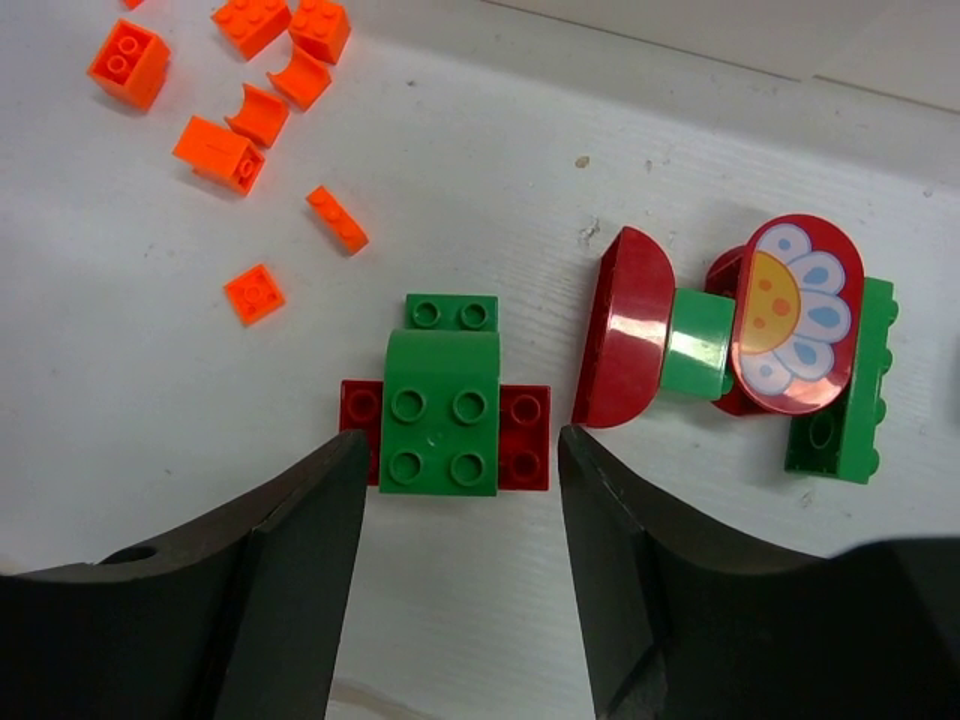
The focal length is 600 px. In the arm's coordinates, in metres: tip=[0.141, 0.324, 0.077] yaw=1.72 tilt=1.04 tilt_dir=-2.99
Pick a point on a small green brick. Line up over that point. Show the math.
Small green brick: at (471, 314)
Going straight down, the gripper lands at: (462, 441)
Error right in the image ≈ 0.001 m
Error up in the image ≈ 0.043 m
Image right, in the arm's axes = (cos(yaw), sin(yaw)) = (cos(1.72), sin(1.72)) = (-0.149, 0.989)
Image up, in the arm's axes = (-sin(yaw), cos(yaw)) = (-0.989, -0.149)
Move = error right × image right + error up × image up = 0.001 × (-0.149, 0.989) + 0.043 × (-0.989, -0.149) = (-0.043, -0.005) m
Target = tip + move = (0.141, 0.324) + (-0.043, -0.005) = (0.098, 0.319) m
Length of the move = √((-0.043)² + (-0.005)²) = 0.043 m
Lined up to begin with (within 0.02 m)? 0.043 ≥ 0.02, so no
